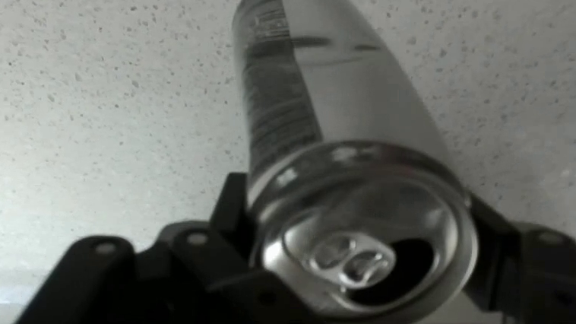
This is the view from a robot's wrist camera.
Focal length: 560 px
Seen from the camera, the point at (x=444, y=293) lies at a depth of 15.1 cm.
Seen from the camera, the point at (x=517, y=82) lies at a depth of 35.6 cm.
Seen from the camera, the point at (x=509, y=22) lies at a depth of 33.6 cm.
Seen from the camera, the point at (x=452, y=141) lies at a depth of 37.7 cm.
